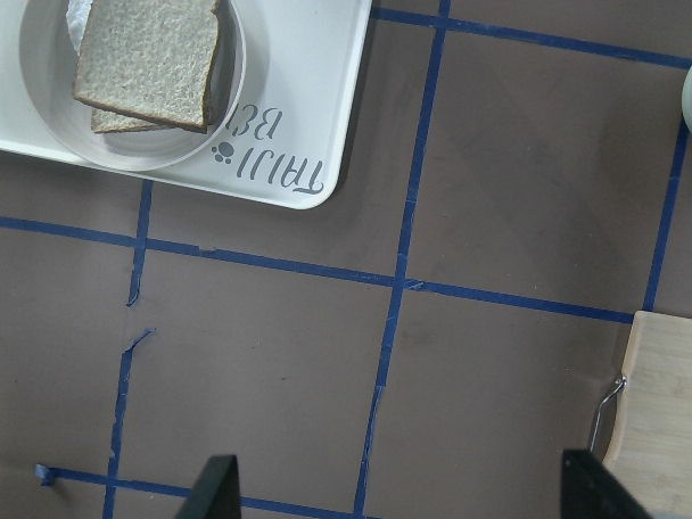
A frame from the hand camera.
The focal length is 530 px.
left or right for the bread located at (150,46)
Left.

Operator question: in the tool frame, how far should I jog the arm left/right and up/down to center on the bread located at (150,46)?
184 mm to the left, then 220 mm up.

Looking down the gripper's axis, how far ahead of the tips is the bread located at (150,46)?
296 mm.

